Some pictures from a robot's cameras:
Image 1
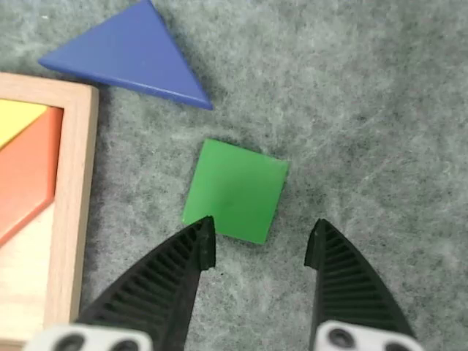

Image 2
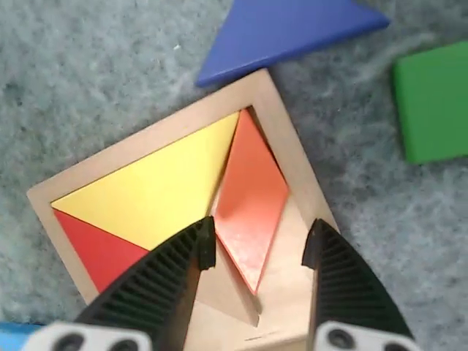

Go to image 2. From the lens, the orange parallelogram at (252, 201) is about 5.6 inches away.
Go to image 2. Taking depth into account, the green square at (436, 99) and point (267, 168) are 2.5 inches apart.
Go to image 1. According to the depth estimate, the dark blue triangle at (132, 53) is 5.2 inches from the camera.
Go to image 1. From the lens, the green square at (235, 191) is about 5.5 inches away.
